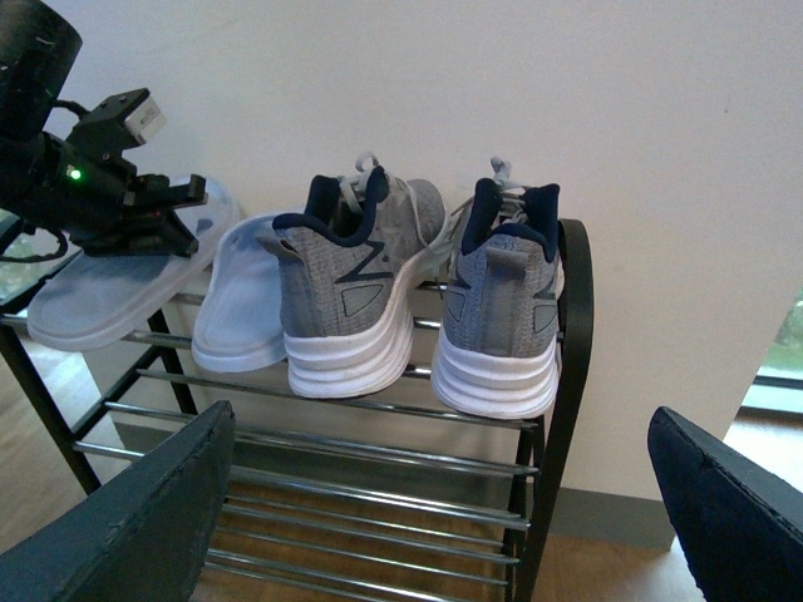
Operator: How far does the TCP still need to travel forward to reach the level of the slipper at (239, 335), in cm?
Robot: Looks like 25.8 cm.
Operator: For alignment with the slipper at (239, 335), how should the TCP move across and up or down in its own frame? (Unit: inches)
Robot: It's 5.5 in to the left and 5.9 in down.
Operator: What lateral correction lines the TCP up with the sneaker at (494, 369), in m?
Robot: Looks like 0.049 m to the right.
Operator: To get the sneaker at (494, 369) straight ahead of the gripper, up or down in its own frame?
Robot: Move the gripper down.
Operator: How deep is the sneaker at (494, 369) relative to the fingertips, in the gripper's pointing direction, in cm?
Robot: That'd be 17.2 cm.
